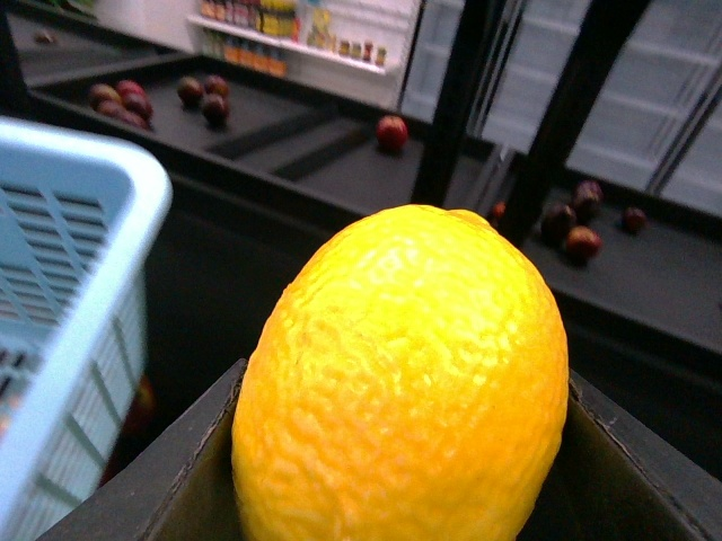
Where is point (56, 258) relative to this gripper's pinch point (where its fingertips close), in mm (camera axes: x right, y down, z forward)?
(-203, -34, 185)

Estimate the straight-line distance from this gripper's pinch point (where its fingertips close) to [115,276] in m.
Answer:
0.160

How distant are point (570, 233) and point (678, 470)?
3.548 feet

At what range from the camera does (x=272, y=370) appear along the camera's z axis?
0.073 metres

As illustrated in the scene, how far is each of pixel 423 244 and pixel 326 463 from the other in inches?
1.49

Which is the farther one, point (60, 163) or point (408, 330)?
point (60, 163)

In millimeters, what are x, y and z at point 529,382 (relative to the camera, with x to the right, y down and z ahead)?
(27, 17, 71)

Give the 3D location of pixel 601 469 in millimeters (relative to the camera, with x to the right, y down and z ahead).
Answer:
(43, 35, 80)

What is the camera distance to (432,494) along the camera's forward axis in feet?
0.207

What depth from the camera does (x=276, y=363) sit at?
0.072 metres

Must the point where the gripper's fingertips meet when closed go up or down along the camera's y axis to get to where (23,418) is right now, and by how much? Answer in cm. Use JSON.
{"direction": "down", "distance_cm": 3.0}

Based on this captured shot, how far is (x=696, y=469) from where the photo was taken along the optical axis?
0.220 feet

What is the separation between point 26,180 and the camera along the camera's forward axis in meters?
0.245

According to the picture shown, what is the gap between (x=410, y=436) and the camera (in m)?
0.063

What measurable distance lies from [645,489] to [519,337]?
3.1 centimetres

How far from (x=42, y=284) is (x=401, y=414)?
33.2cm

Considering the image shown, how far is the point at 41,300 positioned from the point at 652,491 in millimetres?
375

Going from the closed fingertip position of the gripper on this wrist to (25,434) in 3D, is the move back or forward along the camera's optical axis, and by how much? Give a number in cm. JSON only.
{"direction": "forward", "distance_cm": 6.0}

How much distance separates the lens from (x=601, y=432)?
0.259 feet

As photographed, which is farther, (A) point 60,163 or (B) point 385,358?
(A) point 60,163

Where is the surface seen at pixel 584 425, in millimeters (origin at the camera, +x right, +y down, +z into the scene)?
(42, 28, 84)

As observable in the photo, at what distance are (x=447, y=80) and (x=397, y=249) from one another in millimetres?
656

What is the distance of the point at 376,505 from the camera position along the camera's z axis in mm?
62

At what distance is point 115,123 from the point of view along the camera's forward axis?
0.990 metres
